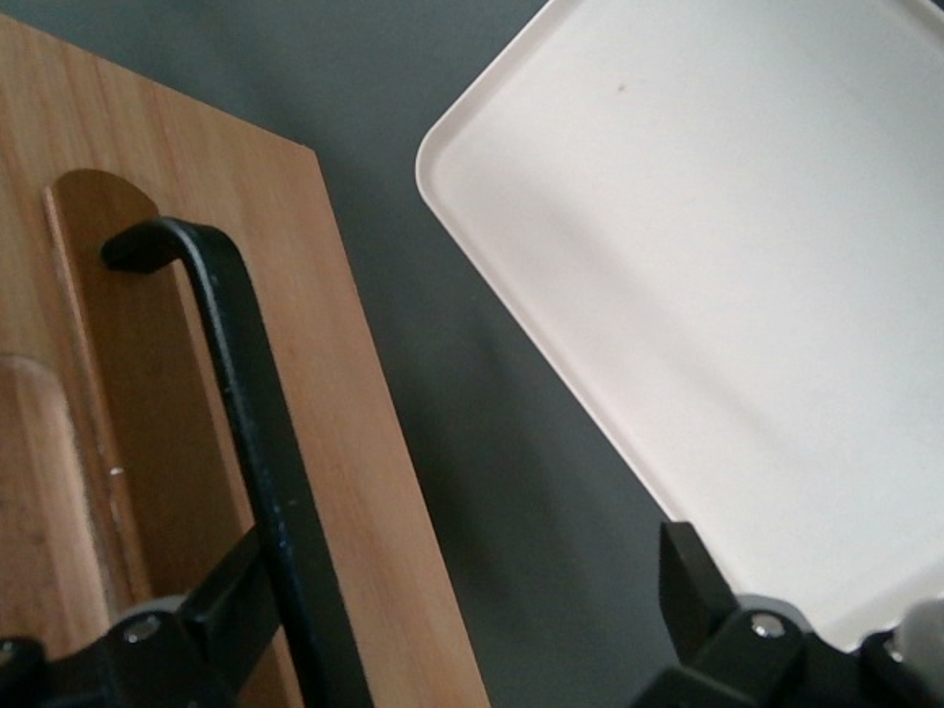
(1) How far does the handle @ (240, 367) lie from the point of view of this shot?
A: 6.8cm
B: 13.6cm
Solution: B: 13.6cm
(2) right shift needed to reach the handle @ (240, 367)?
A: Yes
B: No
Solution: B: No
(3) How far above or below the gripper's pointing line does the handle @ (240, 367) sit in the in-hand camera?
A: up by 4.4cm
B: down by 4.4cm
Solution: A: up by 4.4cm
